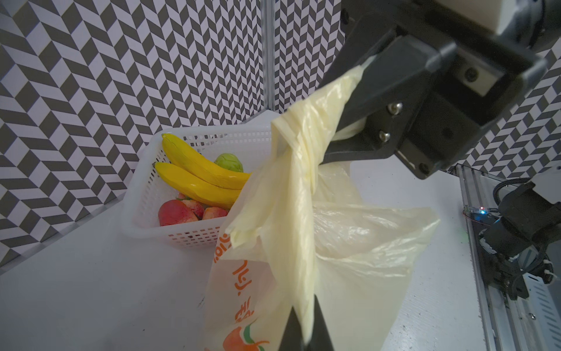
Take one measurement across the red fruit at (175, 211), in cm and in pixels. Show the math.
Physical size ≈ 5.0 cm
Edges: (158, 214), (190, 209)
Size in pixels = sqrt((190 - 158)^2 + (214 - 209)^2) = 32 px
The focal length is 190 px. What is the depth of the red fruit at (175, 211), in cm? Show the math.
Distance = focal length * physical size / size in pixels = 190 * 5.0 / 32 = 29.7 cm
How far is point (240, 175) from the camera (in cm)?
39.9
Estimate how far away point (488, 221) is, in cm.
46.7
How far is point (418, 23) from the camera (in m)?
0.098
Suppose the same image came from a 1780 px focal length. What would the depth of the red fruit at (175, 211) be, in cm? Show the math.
Distance = focal length * physical size / size in pixels = 1780 * 5.0 / 32 = 278.1 cm
